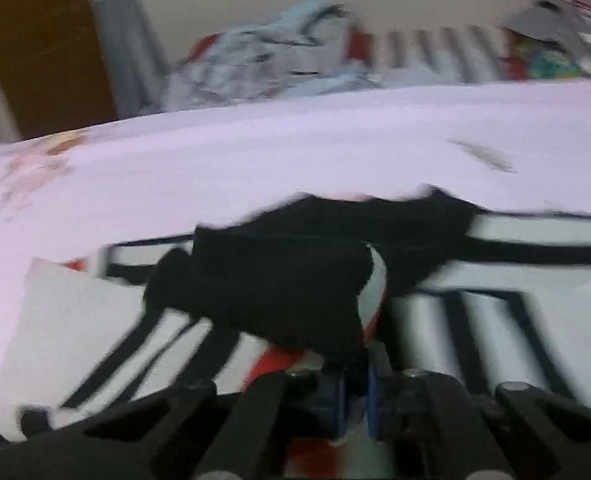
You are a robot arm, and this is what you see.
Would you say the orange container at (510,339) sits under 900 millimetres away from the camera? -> orange container not found
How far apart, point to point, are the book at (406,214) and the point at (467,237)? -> not in view
